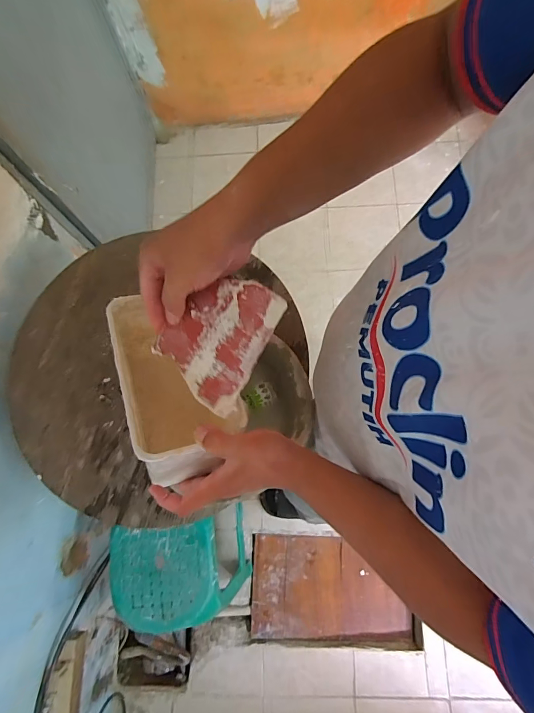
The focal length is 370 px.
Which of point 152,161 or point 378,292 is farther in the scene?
point 152,161

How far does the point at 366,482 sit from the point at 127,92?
1.880 m

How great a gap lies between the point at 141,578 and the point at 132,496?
33.9 centimetres

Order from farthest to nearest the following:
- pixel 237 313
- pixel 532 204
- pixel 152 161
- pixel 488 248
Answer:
pixel 152 161, pixel 237 313, pixel 488 248, pixel 532 204

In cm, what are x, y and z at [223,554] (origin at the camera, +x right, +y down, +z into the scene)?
(-15.5, 71.3, 133.5)

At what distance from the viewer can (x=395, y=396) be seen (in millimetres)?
292

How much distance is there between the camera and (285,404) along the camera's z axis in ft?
2.063

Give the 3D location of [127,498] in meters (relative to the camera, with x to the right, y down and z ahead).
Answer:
(-0.257, 0.261, 0.684)

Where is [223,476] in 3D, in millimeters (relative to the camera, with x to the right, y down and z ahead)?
(-43, 119, 369)

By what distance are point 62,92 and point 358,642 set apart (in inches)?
90.54

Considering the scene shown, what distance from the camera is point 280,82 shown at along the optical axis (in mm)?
1572

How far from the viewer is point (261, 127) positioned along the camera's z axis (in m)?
1.785

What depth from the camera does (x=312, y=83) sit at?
158.3 cm

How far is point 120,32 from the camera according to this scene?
4.651 feet

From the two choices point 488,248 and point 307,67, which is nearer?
point 488,248

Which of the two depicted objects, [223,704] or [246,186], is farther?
[223,704]

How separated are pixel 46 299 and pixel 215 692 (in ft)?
4.236

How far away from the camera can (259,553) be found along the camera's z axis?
1270 mm

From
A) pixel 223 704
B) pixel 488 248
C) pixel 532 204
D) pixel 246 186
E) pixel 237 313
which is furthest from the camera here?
pixel 223 704

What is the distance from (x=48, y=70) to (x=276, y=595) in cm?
209.4

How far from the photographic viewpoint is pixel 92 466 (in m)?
0.699

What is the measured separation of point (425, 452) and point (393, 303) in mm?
118

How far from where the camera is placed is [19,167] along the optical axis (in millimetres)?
858
